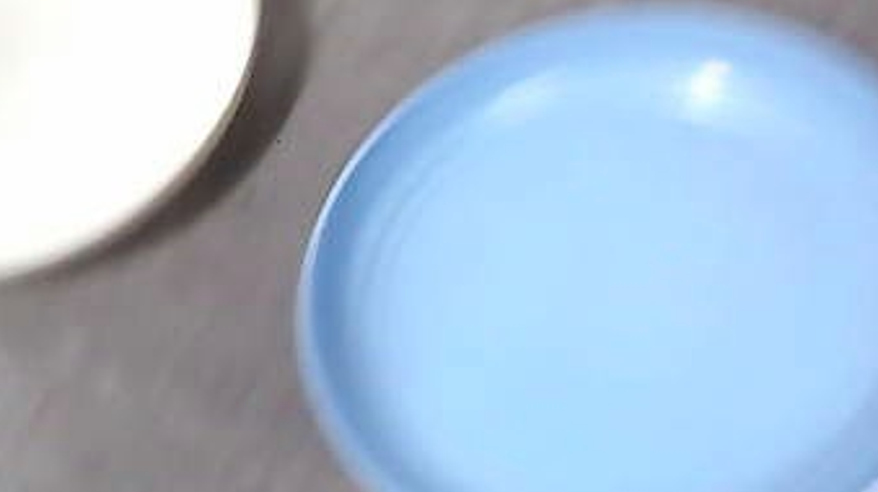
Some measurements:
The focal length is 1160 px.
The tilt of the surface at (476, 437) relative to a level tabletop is 2°.
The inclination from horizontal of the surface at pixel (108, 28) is 9°.
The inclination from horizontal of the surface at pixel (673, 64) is 42°.
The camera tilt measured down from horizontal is 57°.
